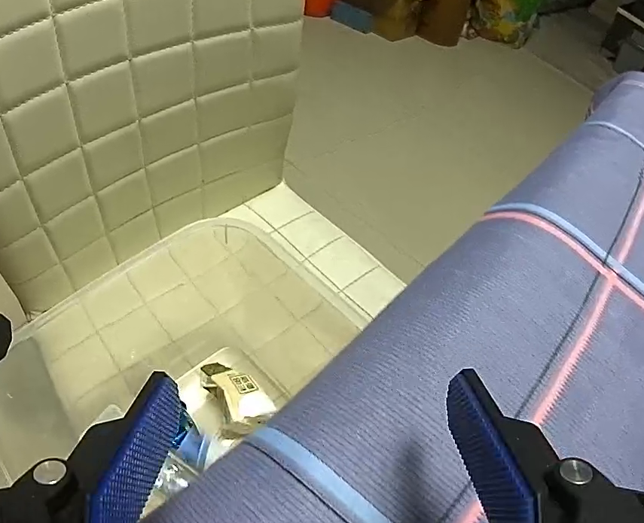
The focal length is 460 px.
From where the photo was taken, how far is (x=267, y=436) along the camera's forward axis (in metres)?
0.148

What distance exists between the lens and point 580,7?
10.597 ft

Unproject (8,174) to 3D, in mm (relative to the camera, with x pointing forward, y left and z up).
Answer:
(333, 271, 76)

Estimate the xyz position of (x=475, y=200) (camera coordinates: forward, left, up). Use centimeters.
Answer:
(140.0, -48.3, 19.2)

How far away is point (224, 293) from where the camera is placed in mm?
438

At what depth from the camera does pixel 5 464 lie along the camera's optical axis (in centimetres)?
22.7

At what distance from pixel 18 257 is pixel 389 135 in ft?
4.362

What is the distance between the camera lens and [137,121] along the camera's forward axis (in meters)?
0.413

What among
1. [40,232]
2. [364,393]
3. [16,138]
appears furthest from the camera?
[40,232]

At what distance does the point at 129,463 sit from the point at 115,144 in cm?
39.7

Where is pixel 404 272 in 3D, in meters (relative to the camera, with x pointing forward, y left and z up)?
(1.187, -0.211, -0.029)

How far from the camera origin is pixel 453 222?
1325mm

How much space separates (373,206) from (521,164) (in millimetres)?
660

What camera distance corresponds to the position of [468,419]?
0.103 m

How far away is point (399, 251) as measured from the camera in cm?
122.7

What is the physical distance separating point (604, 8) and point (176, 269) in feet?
15.147

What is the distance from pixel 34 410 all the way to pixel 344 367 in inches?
12.06

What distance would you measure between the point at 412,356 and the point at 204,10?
0.370m

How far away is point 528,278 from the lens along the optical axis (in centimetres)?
19.3

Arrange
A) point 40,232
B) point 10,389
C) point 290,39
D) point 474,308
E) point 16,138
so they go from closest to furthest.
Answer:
point 474,308 < point 10,389 < point 16,138 < point 40,232 < point 290,39

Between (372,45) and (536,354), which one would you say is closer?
(536,354)

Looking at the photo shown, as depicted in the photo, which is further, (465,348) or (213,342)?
(213,342)

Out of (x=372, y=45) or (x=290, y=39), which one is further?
(x=372, y=45)
